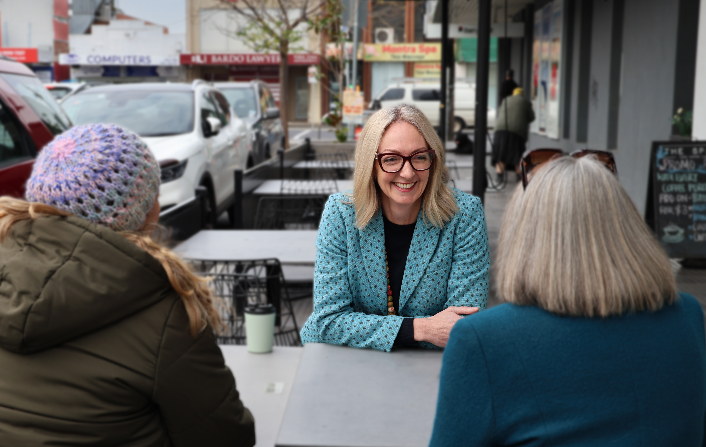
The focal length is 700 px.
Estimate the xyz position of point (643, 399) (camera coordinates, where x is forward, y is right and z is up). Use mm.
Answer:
(1343, 554, -337)

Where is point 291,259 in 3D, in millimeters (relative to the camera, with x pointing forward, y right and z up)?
(4348, -379, -224)

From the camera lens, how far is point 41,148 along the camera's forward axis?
5023 mm

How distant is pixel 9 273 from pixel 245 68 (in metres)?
41.1

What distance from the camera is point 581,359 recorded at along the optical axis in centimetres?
133

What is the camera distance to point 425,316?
8.11 feet

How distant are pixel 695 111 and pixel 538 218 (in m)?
5.69

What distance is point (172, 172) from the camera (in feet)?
24.3

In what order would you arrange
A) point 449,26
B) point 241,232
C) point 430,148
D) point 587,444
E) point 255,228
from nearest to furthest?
point 587,444
point 430,148
point 241,232
point 255,228
point 449,26

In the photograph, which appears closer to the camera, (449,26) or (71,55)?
(449,26)

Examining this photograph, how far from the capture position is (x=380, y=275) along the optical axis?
2.42 metres

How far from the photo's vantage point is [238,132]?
10.0 meters

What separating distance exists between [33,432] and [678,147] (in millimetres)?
5968

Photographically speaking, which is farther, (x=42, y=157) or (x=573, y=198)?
(x=42, y=157)

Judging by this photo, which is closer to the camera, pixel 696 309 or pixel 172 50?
pixel 696 309

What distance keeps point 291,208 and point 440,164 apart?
494cm

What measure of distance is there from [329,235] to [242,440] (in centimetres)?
85

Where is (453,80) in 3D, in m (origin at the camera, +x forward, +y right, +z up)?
(19.16, 2.74, 3.90)

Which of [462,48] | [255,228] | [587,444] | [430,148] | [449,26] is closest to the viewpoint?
[587,444]

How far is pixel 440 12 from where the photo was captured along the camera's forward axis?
48.2ft

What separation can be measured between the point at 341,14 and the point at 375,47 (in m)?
24.6

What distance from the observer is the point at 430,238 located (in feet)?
7.98

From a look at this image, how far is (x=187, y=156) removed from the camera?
25.0 ft
